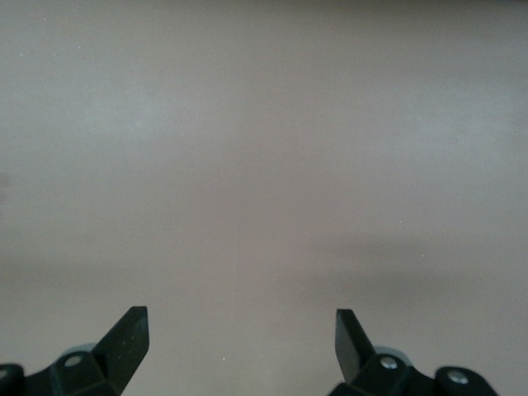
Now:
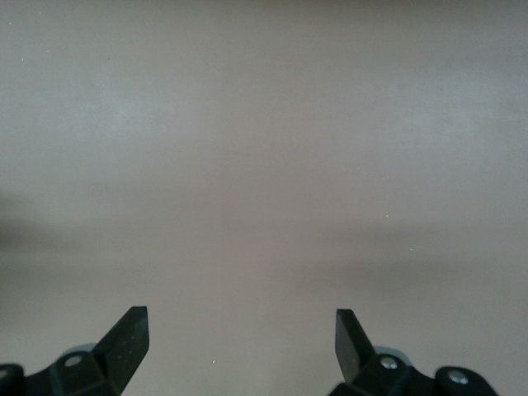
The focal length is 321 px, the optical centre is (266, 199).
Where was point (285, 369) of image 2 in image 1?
[293, 370]
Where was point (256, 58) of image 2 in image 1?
[280, 62]
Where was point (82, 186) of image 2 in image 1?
[102, 179]
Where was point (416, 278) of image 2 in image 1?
[426, 285]
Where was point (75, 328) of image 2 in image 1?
[86, 321]
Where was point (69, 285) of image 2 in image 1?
[83, 278]
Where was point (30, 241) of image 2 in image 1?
[47, 232]
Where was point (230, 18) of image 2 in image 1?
[256, 22]
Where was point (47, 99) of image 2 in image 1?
[73, 92]
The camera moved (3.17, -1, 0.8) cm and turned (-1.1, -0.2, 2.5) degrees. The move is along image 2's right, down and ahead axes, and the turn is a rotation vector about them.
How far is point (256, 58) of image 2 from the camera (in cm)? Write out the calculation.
Same point in image 1: (280, 62)
Lens distortion: small
Without the rotation = (280, 62) rotated by (1.1, 0.2, -2.5) degrees = (275, 54)
Shift in x = 275 - 256 = 19 px
Pixels from centre = 275 - 266 = 9 px
Depth = (focal length * move right - pixels from centre * move ahead) / shift = (321 * 3.17 - 9 * 0.8) / 19 = (1017.57 - 7.2) / 19 = 1010.37 / 19 = 53.2 cm
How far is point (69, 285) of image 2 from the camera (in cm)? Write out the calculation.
Same point in image 1: (83, 278)
Lens distortion: small
Without the rotation = (83, 278) rotated by (1.1, 0.2, -2.5) degrees = (89, 279)
Shift in x = 89 - 69 = 20 px
Pixels from centre = 89 - 266 = -177 px
Depth = (focal length * move right - pixels from centre * move ahead) / shift = (321 * 3.17 - (-177) * 0.8) / 20 = (1017.57 - (-141.6)) / 20 = 1159.17 / 20 = 58.0 cm
